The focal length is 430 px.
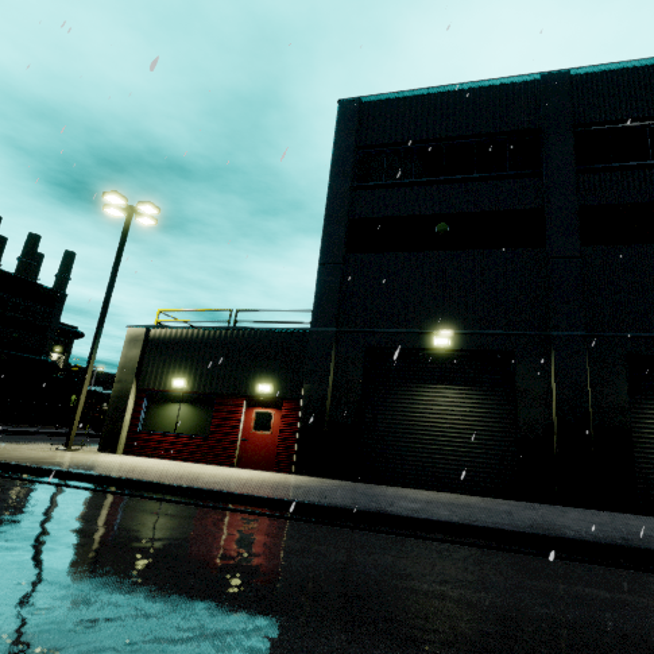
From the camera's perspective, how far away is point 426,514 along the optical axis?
8.42 metres

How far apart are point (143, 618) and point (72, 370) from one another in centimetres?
7623

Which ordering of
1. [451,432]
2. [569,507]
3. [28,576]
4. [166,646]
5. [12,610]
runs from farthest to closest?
[451,432]
[569,507]
[28,576]
[12,610]
[166,646]

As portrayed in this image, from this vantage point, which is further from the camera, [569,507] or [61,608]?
[569,507]

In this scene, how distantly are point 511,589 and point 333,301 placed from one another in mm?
11398

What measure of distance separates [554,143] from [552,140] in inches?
5.8

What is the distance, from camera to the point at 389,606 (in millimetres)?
4349

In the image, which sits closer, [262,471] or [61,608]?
[61,608]

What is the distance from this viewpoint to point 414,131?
16.5m

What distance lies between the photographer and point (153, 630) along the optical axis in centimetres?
358

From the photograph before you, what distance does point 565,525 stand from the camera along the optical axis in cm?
836

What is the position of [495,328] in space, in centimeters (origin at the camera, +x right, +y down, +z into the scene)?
(550, 3, 1356)

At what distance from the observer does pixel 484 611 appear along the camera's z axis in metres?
4.34

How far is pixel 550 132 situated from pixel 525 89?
93.3 inches

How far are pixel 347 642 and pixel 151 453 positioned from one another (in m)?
14.8

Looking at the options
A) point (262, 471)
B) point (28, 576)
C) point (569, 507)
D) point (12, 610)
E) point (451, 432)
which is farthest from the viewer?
point (262, 471)

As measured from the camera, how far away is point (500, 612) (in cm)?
433

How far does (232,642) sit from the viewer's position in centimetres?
345

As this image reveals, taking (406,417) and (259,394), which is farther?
(259,394)

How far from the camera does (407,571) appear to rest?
5.56 m

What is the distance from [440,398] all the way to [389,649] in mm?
10957

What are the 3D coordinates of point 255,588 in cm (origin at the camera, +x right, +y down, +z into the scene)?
(-71, 268, 462)

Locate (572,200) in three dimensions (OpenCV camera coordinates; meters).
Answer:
(8.20, -4.23, 13.54)
